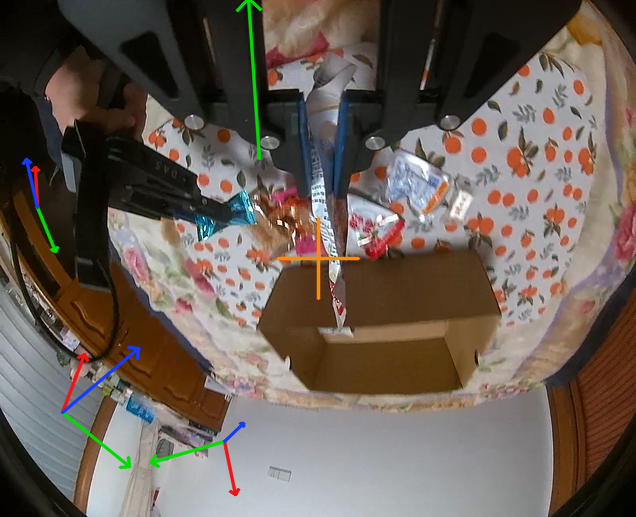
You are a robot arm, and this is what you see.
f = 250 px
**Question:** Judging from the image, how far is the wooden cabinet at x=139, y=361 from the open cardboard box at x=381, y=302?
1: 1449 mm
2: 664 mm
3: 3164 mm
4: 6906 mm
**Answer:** 1

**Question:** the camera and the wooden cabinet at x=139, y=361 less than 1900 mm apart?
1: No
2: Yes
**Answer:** 2

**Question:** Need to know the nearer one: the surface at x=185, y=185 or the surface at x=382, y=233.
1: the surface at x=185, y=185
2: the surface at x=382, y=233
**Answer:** 1

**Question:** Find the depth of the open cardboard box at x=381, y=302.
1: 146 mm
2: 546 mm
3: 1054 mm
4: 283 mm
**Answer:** 4

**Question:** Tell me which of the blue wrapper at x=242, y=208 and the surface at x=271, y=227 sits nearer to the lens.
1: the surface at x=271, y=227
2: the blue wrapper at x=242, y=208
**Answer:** 2

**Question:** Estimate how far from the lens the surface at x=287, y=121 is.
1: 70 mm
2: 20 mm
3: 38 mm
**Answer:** 1

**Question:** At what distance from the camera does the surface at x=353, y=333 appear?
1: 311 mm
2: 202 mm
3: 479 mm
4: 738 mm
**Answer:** 3

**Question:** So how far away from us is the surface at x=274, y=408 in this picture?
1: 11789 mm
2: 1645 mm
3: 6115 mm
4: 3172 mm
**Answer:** 2

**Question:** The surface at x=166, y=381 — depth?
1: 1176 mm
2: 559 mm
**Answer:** 1

